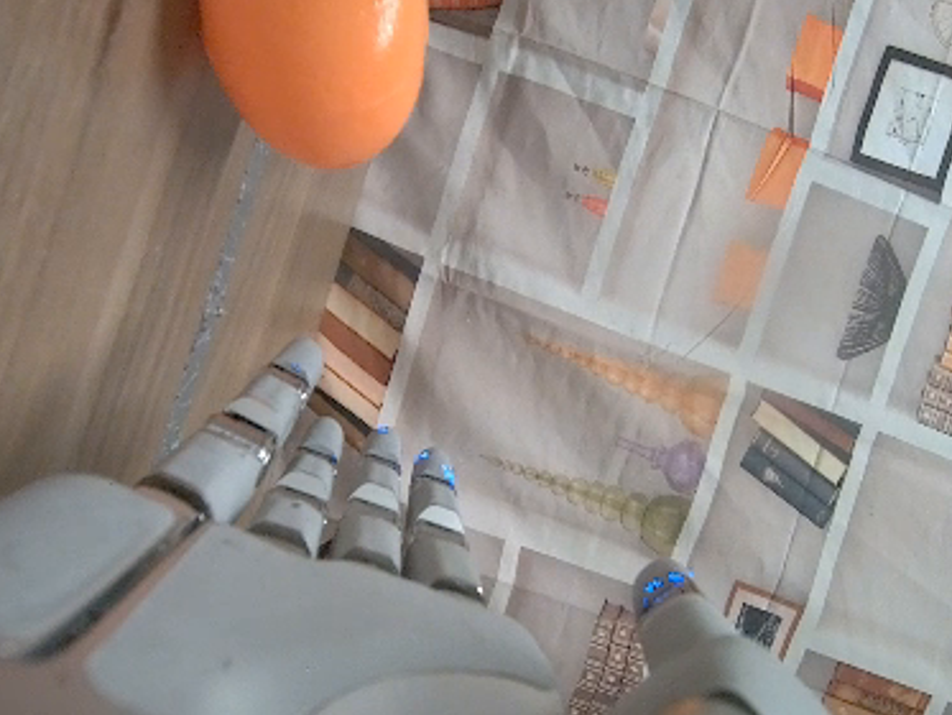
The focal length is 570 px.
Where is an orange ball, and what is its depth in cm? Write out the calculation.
Pixel: (317, 39)
Edge pixels: (210, 56), (424, 56)
Span in pixels = 424 - 210 = 214 px
True span ≈ 6.6 cm
Depth = focal length * true span / span in pixels = 570 * 6.6 / 214 = 17.6 cm
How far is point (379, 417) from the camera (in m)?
0.537
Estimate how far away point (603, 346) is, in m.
0.540
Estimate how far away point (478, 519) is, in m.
0.546
